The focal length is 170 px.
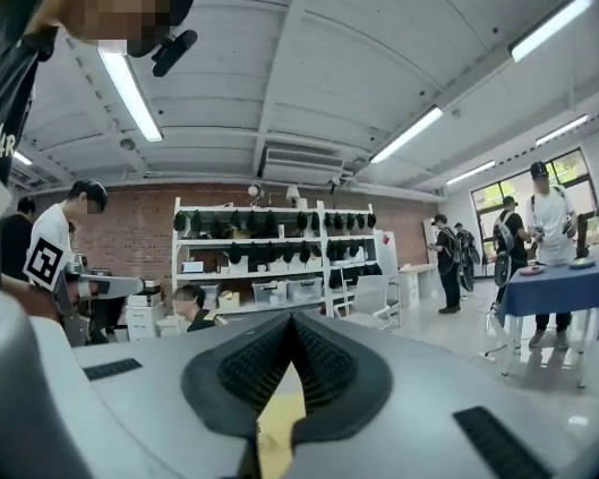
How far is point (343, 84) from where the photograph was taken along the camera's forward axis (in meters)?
1.461

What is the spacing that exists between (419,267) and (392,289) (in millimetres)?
1357

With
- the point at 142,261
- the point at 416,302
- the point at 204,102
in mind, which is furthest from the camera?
the point at 416,302

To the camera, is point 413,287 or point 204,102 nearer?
point 204,102

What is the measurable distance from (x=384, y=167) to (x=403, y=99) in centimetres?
182.5

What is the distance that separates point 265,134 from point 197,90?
97.4 centimetres

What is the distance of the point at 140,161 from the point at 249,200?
7.070ft

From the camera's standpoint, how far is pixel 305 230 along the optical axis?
99.49 inches

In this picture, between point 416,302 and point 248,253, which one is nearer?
point 248,253

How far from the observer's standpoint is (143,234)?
225.3 centimetres

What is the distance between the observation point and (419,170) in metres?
3.429

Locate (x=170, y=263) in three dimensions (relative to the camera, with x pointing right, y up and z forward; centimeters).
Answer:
(-208.8, -41.3, 237.4)

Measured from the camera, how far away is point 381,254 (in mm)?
2902

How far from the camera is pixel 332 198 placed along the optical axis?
11.382 ft

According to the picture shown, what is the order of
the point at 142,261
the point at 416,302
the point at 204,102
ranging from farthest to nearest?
the point at 416,302 > the point at 142,261 > the point at 204,102

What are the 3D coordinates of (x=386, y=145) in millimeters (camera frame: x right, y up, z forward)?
(1252, 1319, 2086)

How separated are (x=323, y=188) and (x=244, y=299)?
2.530 metres

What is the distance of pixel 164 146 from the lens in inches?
80.27

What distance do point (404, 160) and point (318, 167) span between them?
1.980 metres

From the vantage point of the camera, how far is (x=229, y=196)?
9.291 ft

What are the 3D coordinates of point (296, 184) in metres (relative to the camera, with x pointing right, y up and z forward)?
(-0.064, 1.080, 3.217)

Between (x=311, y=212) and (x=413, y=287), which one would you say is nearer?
(x=311, y=212)

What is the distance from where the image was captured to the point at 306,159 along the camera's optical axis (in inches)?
100.68
